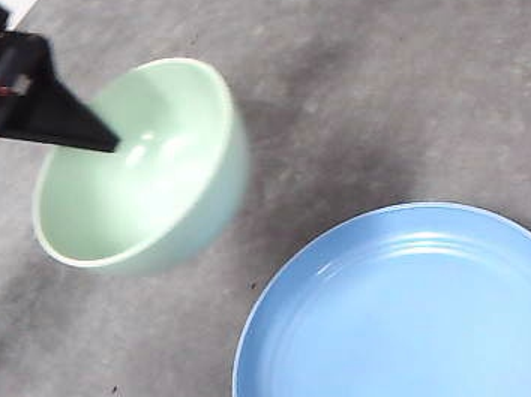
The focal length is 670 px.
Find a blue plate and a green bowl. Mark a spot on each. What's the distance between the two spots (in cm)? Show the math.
Blue plate: at (401, 351), depth ≈ 38.8 cm
Green bowl: at (135, 208), depth ≈ 43.0 cm
Difference in the image plane ≈ 18.3 cm
Depth difference = 43.0 - 38.8 = 4.2 cm
Straight-line distance = √(difference in the image plane² + depth difference²) = √(18.3² + 4.2²) = 18.8 cm
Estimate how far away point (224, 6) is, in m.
0.685
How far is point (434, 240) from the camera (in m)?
0.410
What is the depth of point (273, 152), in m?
0.535
